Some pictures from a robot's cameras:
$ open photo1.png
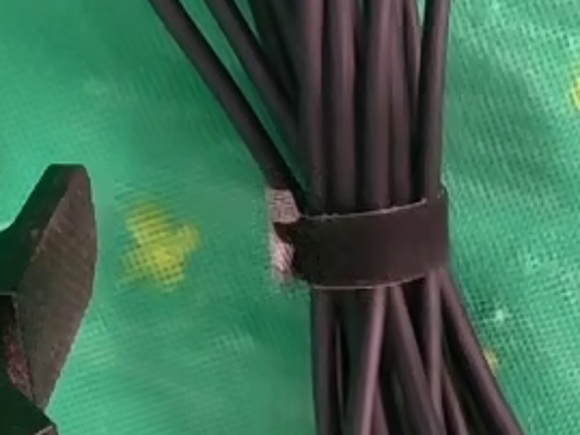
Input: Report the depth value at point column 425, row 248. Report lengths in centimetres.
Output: 13.4
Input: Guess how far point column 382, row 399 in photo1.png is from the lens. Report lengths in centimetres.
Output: 14.9
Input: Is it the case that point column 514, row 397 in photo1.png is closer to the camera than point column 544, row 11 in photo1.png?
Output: no
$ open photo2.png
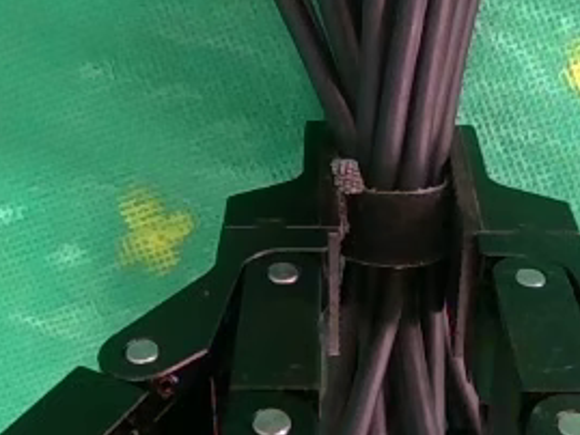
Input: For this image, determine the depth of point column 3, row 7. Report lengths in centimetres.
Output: 15.2
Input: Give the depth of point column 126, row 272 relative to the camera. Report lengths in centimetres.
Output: 16.6
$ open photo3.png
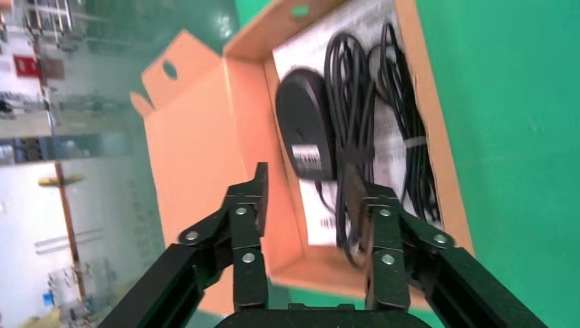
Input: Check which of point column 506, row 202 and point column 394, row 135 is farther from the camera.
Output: point column 394, row 135
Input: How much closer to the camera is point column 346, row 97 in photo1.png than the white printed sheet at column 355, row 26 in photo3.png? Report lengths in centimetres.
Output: 8.9
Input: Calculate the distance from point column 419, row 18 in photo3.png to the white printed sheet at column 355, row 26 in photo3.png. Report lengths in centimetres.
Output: 4.6
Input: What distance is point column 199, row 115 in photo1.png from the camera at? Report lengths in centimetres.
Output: 15.4
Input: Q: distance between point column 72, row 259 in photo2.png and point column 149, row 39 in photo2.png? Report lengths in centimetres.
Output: 4.1
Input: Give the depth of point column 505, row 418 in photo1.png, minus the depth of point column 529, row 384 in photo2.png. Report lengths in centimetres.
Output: 5.5
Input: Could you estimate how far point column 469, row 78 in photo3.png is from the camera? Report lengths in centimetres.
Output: 17.8
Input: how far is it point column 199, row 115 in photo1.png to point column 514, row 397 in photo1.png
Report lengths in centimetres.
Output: 7.3
